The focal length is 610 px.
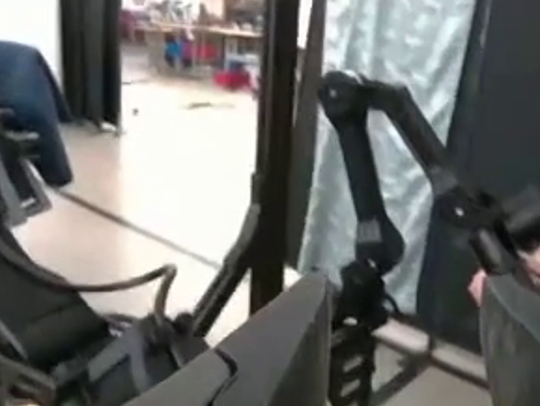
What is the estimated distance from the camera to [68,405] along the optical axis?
39.6 cm

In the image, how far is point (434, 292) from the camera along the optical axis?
108.82 inches

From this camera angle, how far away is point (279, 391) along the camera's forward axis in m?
0.065

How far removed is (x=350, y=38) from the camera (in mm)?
2891

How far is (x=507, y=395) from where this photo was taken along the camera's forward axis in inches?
3.56

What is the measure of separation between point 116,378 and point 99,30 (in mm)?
4156

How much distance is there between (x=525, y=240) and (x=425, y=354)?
73.85 inches

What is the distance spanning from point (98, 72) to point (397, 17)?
7.751 ft

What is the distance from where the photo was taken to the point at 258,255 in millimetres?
732

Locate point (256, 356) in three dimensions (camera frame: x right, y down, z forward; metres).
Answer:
(-0.001, 0.018, 0.074)

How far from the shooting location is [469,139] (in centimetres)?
240.0

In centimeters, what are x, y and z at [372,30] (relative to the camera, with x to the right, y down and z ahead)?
(48.3, -80.0, 276.8)

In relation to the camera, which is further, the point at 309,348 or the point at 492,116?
the point at 492,116

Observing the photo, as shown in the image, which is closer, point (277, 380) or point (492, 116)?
point (277, 380)

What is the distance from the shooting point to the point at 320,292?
0.094 meters

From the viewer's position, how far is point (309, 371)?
0.250 ft

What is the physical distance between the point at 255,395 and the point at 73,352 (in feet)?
1.195

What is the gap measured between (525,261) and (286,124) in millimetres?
429

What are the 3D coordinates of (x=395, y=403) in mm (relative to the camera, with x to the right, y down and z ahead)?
(482, 765, 2270)

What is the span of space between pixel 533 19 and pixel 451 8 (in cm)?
39.9
